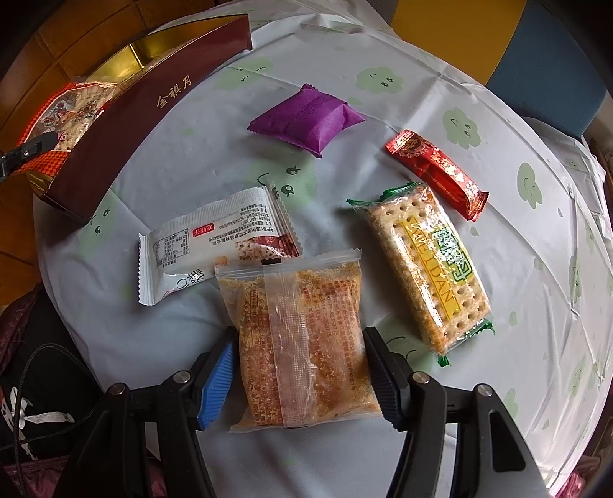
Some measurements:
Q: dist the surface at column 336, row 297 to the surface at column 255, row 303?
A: 3.7 cm.
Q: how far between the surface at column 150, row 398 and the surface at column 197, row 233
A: 8.6 cm.
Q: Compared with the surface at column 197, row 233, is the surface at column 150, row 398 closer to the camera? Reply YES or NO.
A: YES.
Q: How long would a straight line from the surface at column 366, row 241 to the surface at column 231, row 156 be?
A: 10.5 cm.
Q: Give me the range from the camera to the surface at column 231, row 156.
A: 14.7 cm.
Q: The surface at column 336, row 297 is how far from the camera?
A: 10.4 cm.
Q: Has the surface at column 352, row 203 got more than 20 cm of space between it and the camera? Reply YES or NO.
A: NO.
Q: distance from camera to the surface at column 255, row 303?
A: 10.3 cm.
